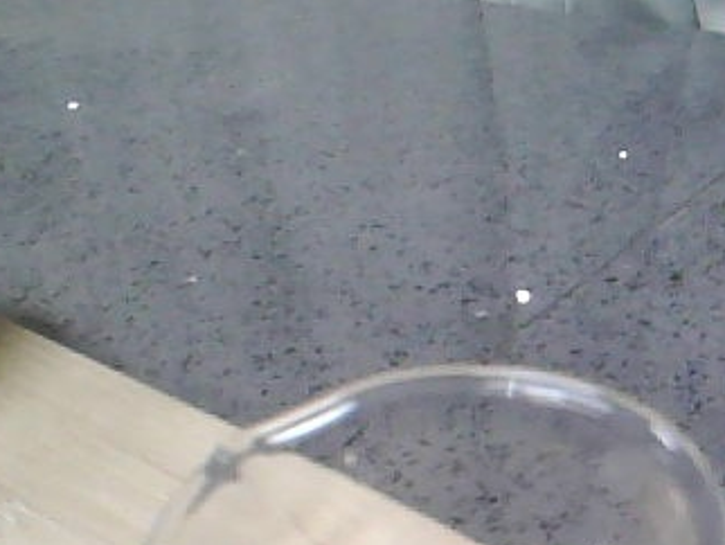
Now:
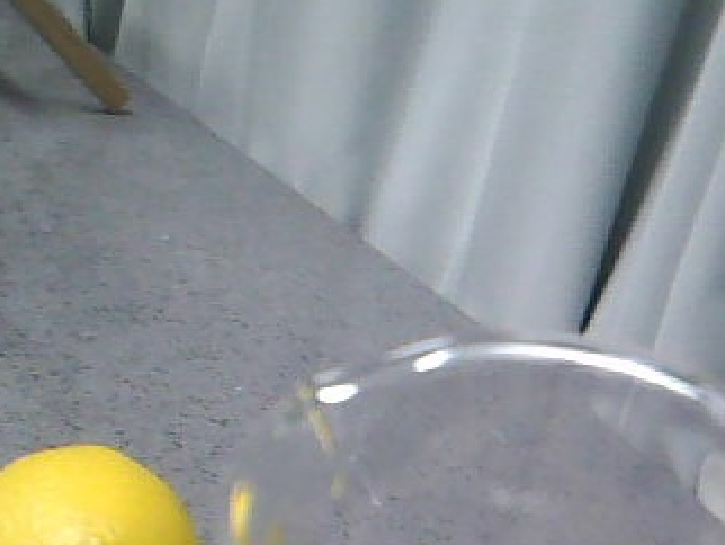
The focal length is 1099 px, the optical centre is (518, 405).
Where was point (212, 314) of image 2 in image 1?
[38, 59]
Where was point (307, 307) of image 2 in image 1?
[153, 25]
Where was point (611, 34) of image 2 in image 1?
out of view
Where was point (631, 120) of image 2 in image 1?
out of view
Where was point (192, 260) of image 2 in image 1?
[10, 28]
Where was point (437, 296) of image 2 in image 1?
out of view
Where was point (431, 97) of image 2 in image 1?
out of view
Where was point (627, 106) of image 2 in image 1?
out of view
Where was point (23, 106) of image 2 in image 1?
out of view
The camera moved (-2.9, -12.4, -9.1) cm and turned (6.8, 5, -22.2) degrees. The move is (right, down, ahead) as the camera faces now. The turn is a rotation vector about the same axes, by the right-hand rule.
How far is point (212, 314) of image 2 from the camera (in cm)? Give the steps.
Match in image 1: (38, 59)
Lens distortion: small
Corrected for the turn = (38, 59) rotated by (-6.8, -5, 22.2) degrees = (87, 14)
Shift in y = 14 - 314 = -300 px
Pixels from centre = 14 - 405 = -391 px
Depth = (focal length * move down - pixels from centre * move ahead) / shift = (1099 * (-12.4) - (-391) * (-9.1)) / (-300) = (-13627.6 - 3558.1) / (-300) = -17185.7 / (-300) = 57.3 cm
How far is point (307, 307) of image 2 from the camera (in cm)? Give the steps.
Match in image 1: (153, 25)
Lens distortion: small
Corrected for the turn = (153, 25) rotated by (-6.8, -5, 22.2) degrees = (209, 30)
Shift in y = 30 - 307 = -277 px
Pixels from centre = 30 - 405 = -375 px
Depth = (focal length * move down - pixels from centre * move ahead) / shift = (1099 * (-12.4) - (-375) * (-9.1)) / (-277) = (-13627.6 - 3412.5) / (-277) = -17040.1 / (-277) = 61.5 cm
